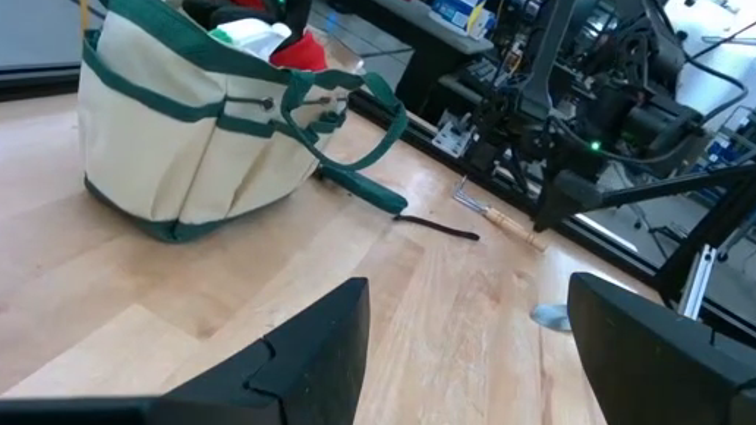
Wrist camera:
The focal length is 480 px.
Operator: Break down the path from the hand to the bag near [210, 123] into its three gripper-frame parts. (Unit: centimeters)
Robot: 13.9 centimetres left, 0.6 centimetres up and 19.0 centimetres forward
